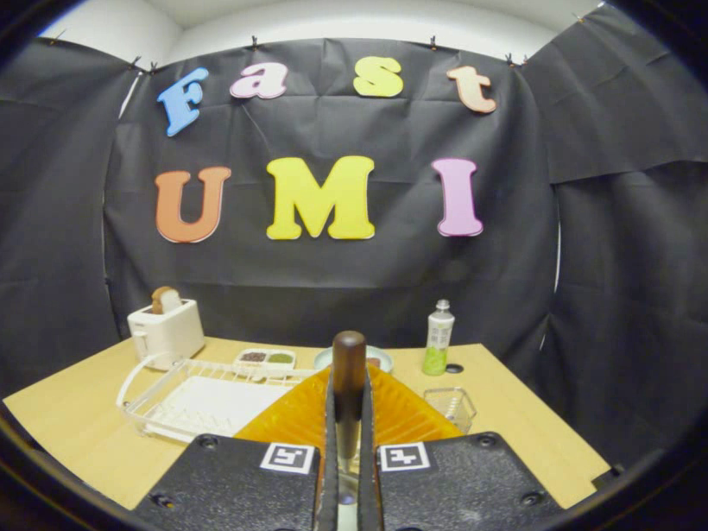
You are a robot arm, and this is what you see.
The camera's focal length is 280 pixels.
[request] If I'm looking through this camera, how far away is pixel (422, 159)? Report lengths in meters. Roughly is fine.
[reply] Roughly 0.86 meters from the viewpoint.
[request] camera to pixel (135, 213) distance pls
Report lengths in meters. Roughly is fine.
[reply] It's 0.80 meters away.
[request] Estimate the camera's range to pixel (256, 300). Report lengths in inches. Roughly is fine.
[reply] I'd say 34 inches.
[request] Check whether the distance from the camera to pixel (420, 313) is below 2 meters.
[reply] Yes.
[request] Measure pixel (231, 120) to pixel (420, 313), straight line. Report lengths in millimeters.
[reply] roughly 1031 millimeters
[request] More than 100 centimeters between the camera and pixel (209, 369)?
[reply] No.
